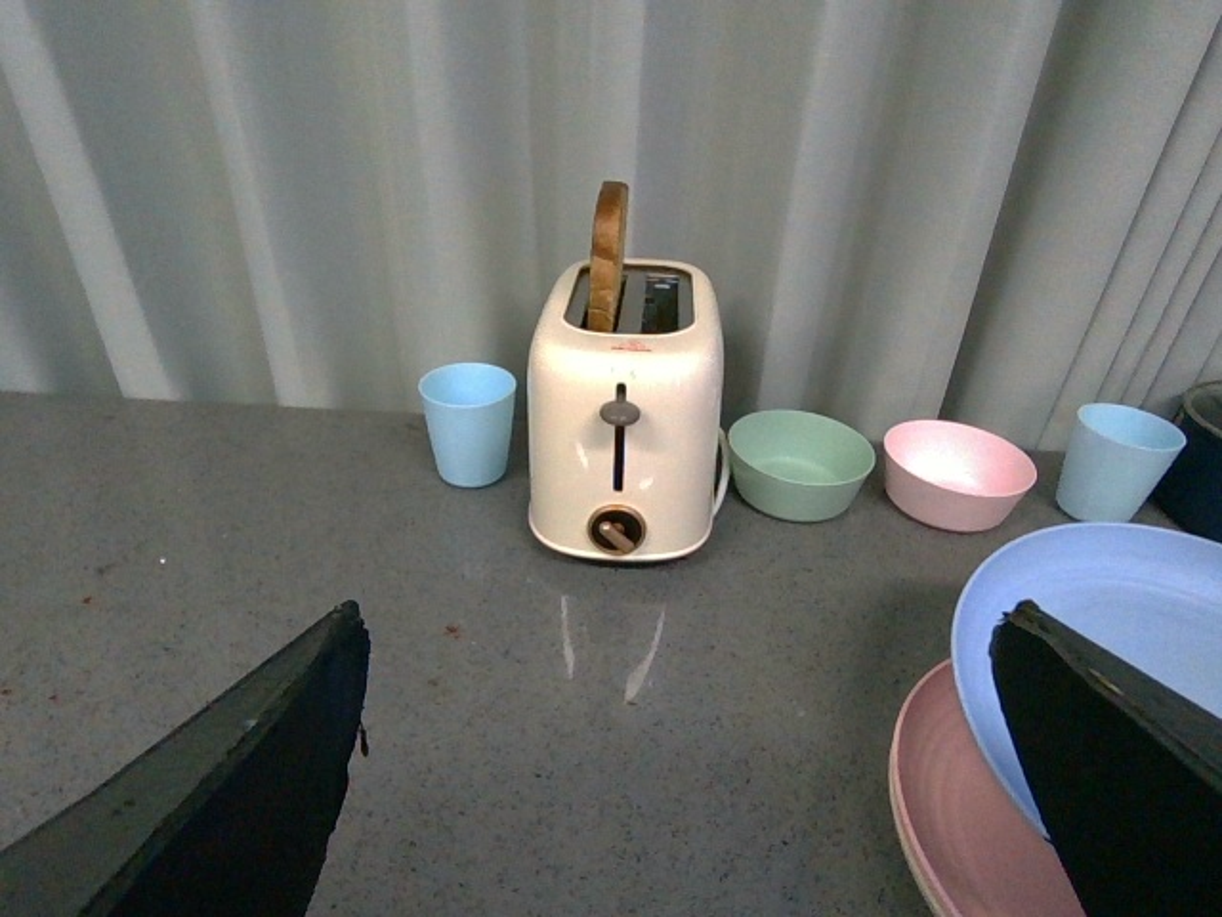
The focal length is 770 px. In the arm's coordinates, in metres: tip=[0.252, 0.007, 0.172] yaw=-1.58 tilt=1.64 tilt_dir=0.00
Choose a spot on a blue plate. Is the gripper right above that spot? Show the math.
Blue plate: at (1135, 587)
Going straight down, the gripper lands: below the image
Error right in the image ~ 0.280 m
Error up in the image ~ 0.257 m
Image right, in the arm's axes = (cos(yaw), sin(yaw)) = (cos(-1.58), sin(-1.58)) = (-0.009, -1.000)
Image up, in the arm's axes = (-sin(yaw), cos(yaw)) = (1.000, -0.009)
Move = error right * image right + error up * image up = 0.280 * (-0.009, -1.000) + 0.257 * (1.000, -0.009) = (0.254, -0.282) m
New position = tip + move = (0.252, 0.007) + (0.254, -0.282) = (0.506, -0.275) m
Length of the move = sqrt(0.254**2 + (-0.282)**2) = 0.380 m
Lined up (within 0.02 m)? 0.380 >= 0.02, so no
